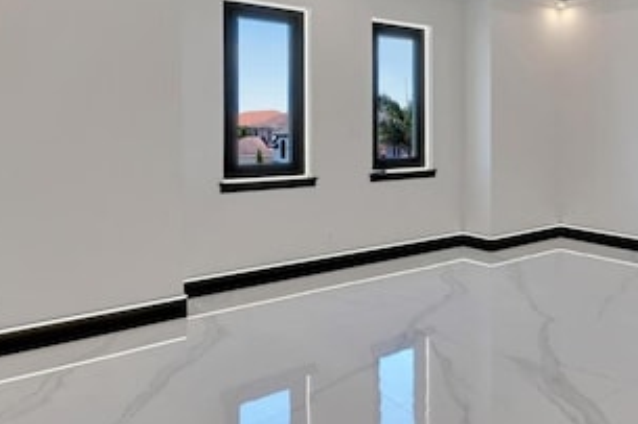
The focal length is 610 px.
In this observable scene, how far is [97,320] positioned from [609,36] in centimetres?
502

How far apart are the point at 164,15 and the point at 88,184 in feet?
3.79

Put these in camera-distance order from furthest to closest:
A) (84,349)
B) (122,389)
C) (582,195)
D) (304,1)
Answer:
(582,195), (304,1), (84,349), (122,389)

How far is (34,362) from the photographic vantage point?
3830 millimetres

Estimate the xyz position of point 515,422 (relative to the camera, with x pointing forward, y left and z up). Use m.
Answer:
(2.66, -0.86, -0.90)

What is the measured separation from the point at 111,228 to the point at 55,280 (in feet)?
1.31

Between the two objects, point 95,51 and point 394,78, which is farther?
point 394,78

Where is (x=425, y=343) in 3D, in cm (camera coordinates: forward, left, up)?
(367, -65, -76)

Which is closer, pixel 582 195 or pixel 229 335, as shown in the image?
pixel 229 335

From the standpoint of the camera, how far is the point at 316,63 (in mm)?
5190

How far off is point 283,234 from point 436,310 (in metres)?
1.56

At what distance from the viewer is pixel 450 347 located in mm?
3574

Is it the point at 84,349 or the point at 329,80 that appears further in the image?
the point at 329,80

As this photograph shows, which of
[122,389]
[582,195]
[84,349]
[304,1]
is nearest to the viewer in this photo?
[122,389]

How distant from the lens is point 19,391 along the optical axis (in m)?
3.45

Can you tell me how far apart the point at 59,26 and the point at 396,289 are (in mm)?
2867

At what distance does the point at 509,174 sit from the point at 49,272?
3.96 metres

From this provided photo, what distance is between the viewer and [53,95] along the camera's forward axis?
390 cm

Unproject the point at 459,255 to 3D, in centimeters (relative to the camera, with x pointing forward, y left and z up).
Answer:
(581, -136, -41)

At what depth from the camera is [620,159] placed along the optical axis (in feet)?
18.5

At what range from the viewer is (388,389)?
310 centimetres

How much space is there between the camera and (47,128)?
12.8 ft

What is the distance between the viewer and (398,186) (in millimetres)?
5805
